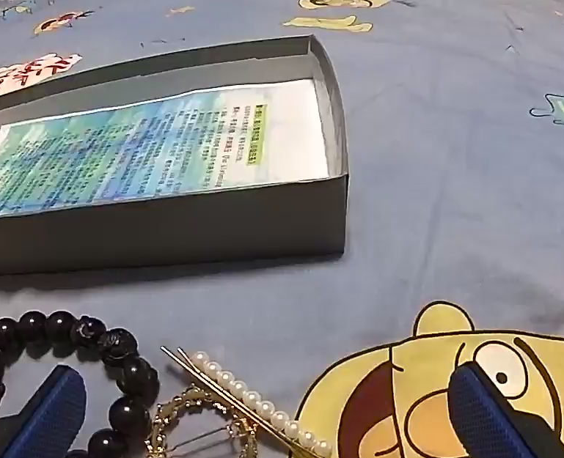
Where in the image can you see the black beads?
(63, 327)

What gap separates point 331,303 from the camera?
16.4 centimetres

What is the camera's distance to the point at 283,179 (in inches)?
8.77

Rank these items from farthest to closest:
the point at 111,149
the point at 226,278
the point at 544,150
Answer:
the point at 111,149 > the point at 544,150 > the point at 226,278

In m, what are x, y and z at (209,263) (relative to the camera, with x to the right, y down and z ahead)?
(-0.030, 0.014, 0.183)

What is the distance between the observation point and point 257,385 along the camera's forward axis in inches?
5.86

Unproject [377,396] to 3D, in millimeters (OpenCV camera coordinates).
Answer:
(33, 56, 144)

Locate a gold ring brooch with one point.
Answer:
(204, 451)

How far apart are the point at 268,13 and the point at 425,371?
0.49 meters

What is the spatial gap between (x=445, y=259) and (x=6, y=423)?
157 millimetres

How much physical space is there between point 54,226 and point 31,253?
0.081ft

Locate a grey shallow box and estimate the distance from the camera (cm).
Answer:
(122,242), 17.5 cm

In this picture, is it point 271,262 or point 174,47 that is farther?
point 174,47

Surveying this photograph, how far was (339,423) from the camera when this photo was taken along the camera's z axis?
5.52 inches

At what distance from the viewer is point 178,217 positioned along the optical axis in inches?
6.56

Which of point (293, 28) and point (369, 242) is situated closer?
point (369, 242)

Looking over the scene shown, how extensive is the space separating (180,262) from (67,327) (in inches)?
2.11

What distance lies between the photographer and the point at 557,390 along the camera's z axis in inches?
5.41

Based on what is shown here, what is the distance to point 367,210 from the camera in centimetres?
20.0

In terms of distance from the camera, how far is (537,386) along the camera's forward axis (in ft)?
0.46

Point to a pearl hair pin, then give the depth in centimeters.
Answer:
(250, 400), 14.5 centimeters
